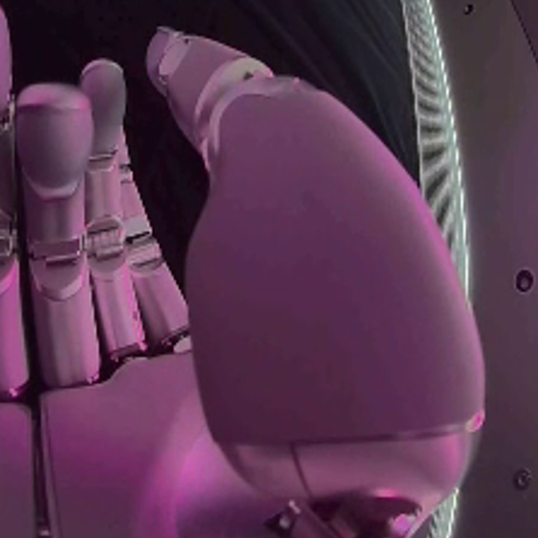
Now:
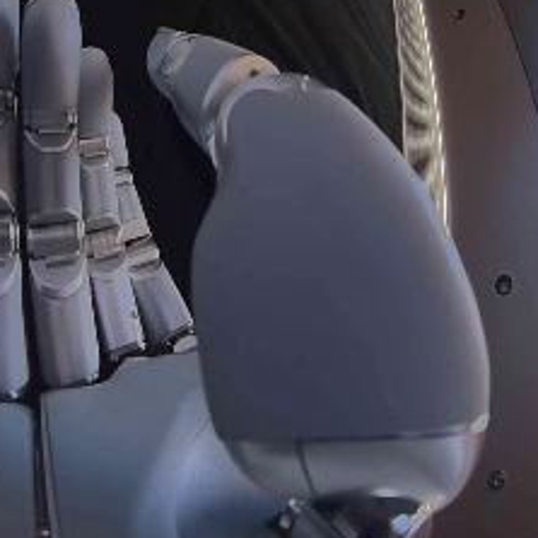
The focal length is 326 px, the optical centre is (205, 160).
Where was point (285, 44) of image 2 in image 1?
[293, 50]
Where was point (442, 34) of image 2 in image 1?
[452, 30]
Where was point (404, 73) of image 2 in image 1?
[415, 71]
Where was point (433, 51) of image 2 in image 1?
[443, 47]
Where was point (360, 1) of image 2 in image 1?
[368, 3]
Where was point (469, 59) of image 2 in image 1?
[479, 53]
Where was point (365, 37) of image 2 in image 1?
[374, 39]
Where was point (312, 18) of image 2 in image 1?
[320, 23]
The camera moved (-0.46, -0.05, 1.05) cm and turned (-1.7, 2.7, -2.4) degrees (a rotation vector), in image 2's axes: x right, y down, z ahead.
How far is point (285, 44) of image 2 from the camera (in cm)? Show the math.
In image 1: (293, 50)
Lens distortion: too large to triangulate
Estimated depth ≈ 117.0 cm
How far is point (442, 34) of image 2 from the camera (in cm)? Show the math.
In image 1: (452, 30)
Lens distortion: too large to triangulate
Estimated depth ≈ 172.5 cm
